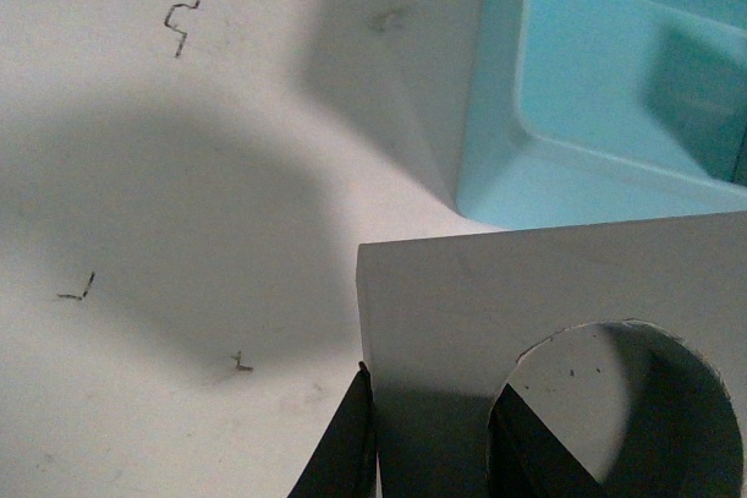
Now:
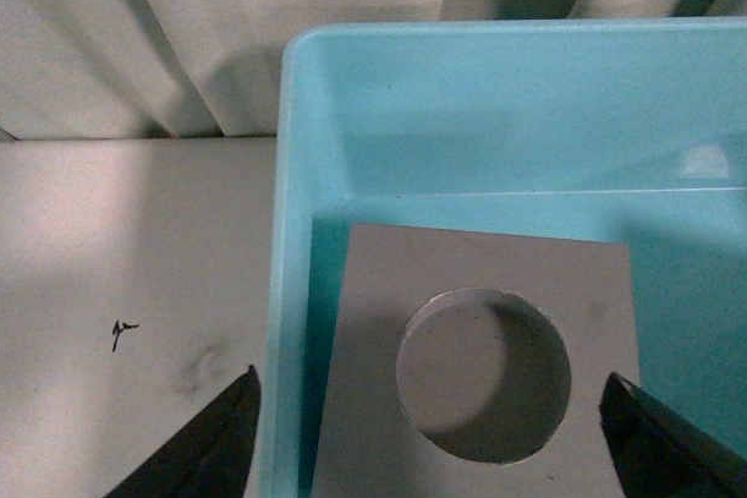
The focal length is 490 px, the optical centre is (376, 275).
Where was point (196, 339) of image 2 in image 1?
[385, 2]
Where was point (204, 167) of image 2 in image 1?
out of view
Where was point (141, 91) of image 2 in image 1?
out of view
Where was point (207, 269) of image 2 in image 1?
out of view
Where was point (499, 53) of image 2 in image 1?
out of view
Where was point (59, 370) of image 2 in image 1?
out of view
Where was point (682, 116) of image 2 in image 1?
out of view
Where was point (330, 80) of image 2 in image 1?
out of view
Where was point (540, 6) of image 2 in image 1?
out of view
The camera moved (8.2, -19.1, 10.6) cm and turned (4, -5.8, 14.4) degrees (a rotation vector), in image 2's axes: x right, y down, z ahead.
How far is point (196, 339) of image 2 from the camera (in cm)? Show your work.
In image 1: (385, 2)
Lens distortion: small
Without the rotation = (385, 2) rotated by (-4, 5.8, -14.4) degrees = (371, 45)
Shift in y = 45 - 339 = -294 px
Pixels from centre = 45 - 275 = -230 px
Depth = (focal length × move down - pixels from centre × move ahead) / shift = (490 × (-19.1) - (-230) × 10.6) / (-294) = (-9359 - (-2438)) / (-294) = -6921 / (-294) = 23.5 cm
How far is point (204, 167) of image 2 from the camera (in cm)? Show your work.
In image 1: out of view, so can't triangulate
Depth by eye ≈ 27.0 cm
